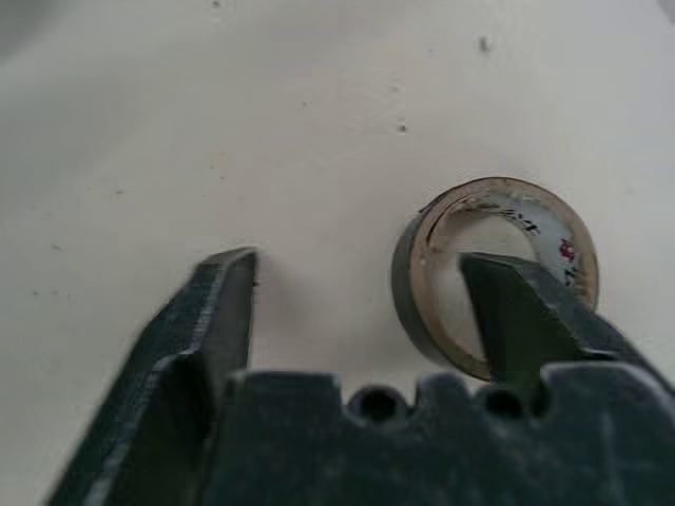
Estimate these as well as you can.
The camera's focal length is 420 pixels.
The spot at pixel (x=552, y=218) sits 107 mm from the camera.
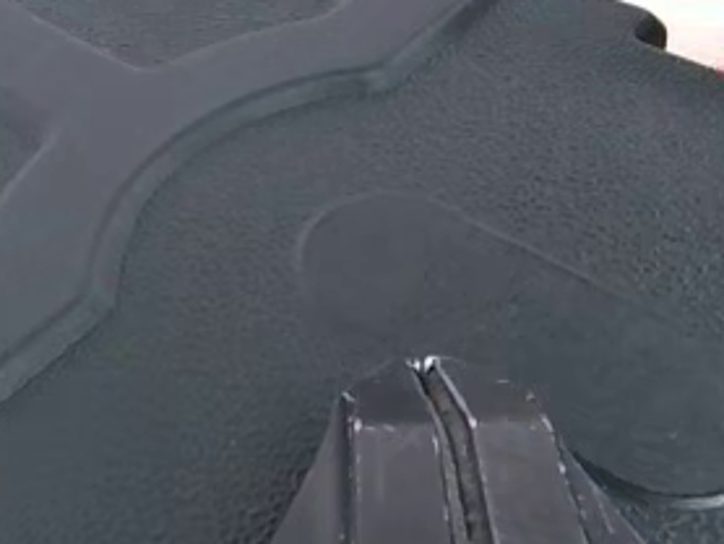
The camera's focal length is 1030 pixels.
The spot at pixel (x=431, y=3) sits 163 mm from the camera.
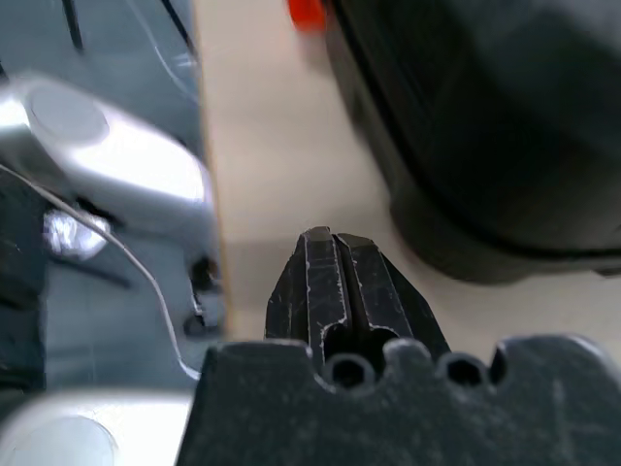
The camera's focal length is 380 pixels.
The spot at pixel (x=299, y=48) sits 157 mm from the camera.
